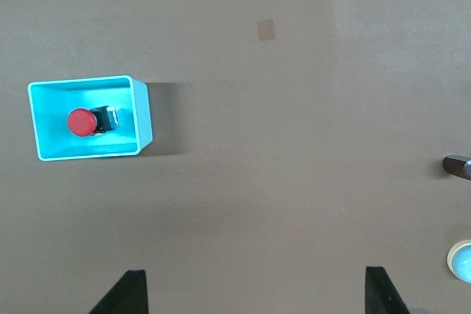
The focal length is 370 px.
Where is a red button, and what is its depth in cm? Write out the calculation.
Position in the image: (81, 119)
Opposite edges: (68, 122), (96, 122)
Size in pixels = 96 - 68 = 28 px
Real size: about 3.8 cm
Distance from the camera = focal length * real size / size in pixels = 370 * 3.8 / 28 = 50.2 cm
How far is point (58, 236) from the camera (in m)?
0.59
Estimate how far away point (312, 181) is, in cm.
57.6
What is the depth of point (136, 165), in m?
0.58
